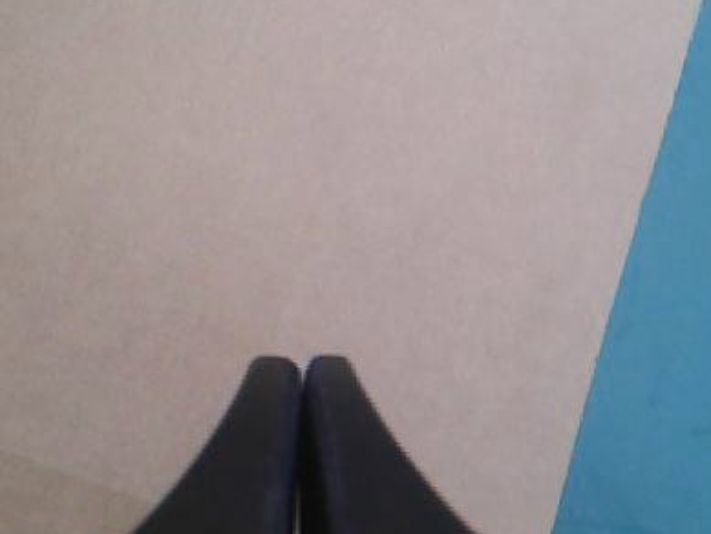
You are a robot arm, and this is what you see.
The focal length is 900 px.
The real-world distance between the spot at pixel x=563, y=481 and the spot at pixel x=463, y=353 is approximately 5.0 cm.
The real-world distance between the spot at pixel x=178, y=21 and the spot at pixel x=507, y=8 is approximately 11.5 cm.
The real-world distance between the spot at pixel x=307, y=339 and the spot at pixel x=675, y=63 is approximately 16.0 cm.
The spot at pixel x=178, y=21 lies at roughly 30.2 cm from the camera.
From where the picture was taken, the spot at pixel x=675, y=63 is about 32.0 cm away.
